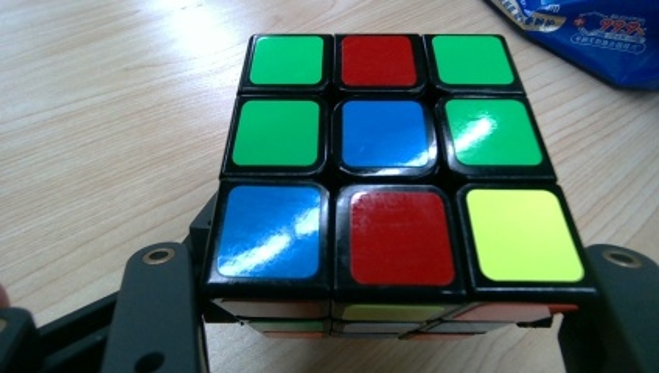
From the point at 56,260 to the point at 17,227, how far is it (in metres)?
0.026

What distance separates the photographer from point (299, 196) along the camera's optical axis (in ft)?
0.217

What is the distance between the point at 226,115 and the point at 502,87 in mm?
130

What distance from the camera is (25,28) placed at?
0.211 meters

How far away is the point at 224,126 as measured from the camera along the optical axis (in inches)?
6.50

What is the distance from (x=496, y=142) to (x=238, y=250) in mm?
57

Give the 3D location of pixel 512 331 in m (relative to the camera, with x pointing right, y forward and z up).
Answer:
(0.062, 0.114, -0.049)

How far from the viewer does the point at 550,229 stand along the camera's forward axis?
0.062 metres

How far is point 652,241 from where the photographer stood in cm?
13.2

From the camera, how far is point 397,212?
6.4 centimetres

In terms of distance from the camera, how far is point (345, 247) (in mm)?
60

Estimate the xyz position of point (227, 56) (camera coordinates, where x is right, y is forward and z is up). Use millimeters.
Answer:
(-59, 196, 76)

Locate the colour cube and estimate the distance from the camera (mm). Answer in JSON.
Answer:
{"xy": [389, 163], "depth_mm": 69}

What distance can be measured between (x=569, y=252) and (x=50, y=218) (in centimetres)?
17.6

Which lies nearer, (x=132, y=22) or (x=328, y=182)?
(x=328, y=182)

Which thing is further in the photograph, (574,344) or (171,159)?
(171,159)

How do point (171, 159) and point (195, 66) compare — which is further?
point (195, 66)

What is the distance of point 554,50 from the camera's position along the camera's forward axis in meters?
0.195
